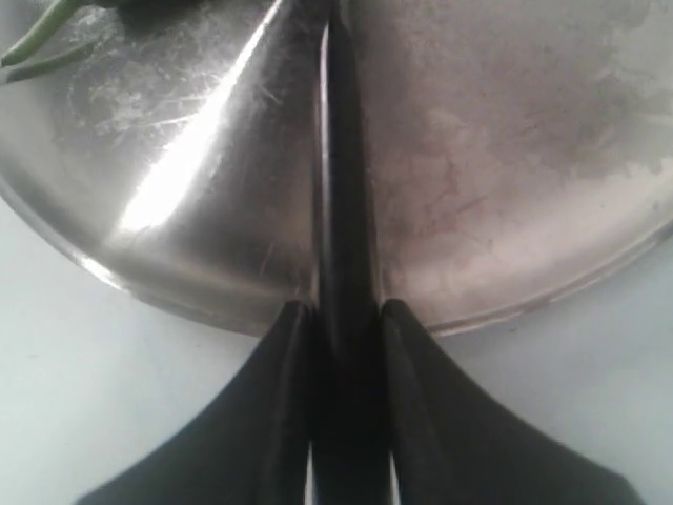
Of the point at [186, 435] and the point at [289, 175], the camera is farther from the point at [289, 175].
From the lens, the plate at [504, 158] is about 146 mm away.
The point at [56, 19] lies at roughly 156 mm from the camera.
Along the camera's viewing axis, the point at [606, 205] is 141 mm out.
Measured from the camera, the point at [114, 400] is 144 mm away.
